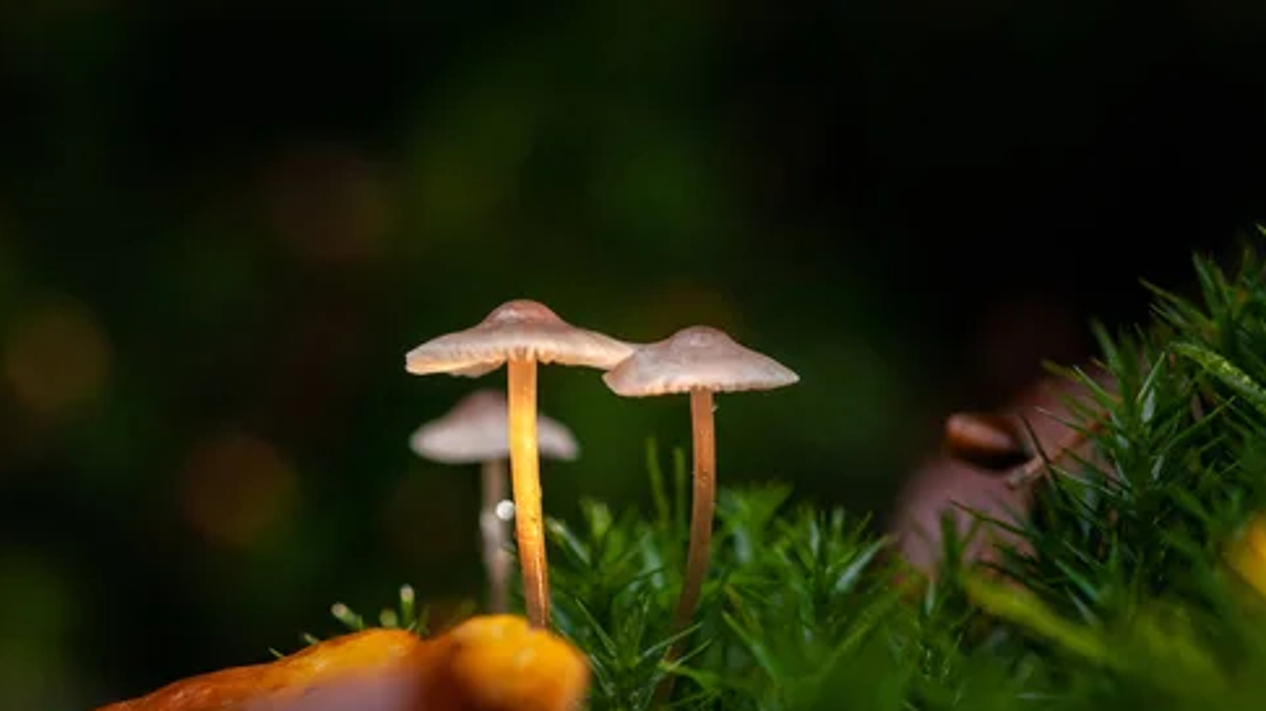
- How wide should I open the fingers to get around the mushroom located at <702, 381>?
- 2 cm
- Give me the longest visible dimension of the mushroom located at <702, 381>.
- 4 cm
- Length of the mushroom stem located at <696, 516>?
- 3 cm
